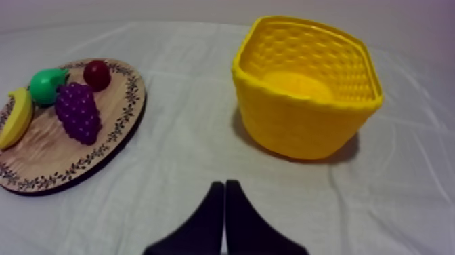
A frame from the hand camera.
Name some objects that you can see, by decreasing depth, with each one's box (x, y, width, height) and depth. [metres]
1. yellow plastic basket: [232, 16, 151, 143]; 0.445 m
2. red toy fruit: [83, 60, 28, 32]; 0.390 m
3. green toy fruit: [29, 68, 39, 37]; 0.358 m
4. yellow toy banana: [0, 87, 33, 63]; 0.319 m
5. purple toy grapes: [55, 83, 46, 62]; 0.317 m
6. round wooden plate: [0, 59, 146, 134]; 0.300 m

